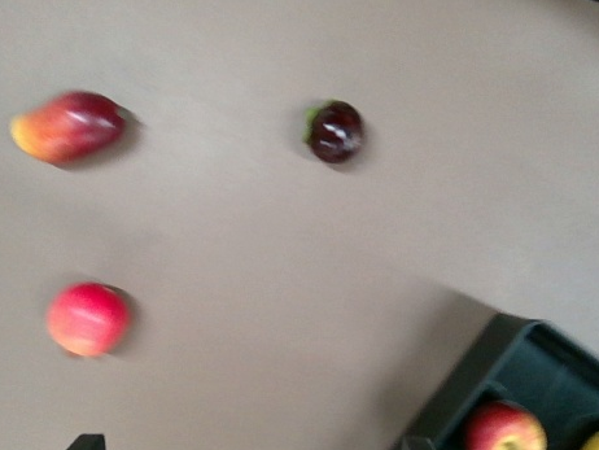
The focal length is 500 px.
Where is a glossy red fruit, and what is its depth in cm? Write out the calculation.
Location: (90, 315)
Opposite edges: (64, 348), (110, 289)
Span in pixels = sqrt((110 - 64)^2 + (348 - 289)^2) = 75 px
Real span: about 7.8 cm
Depth = focal length * real span / span in pixels = 500 * 7.8 / 75 = 52.0 cm
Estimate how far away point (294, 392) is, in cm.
57.7
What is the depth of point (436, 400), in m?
0.543
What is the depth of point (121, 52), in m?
0.554
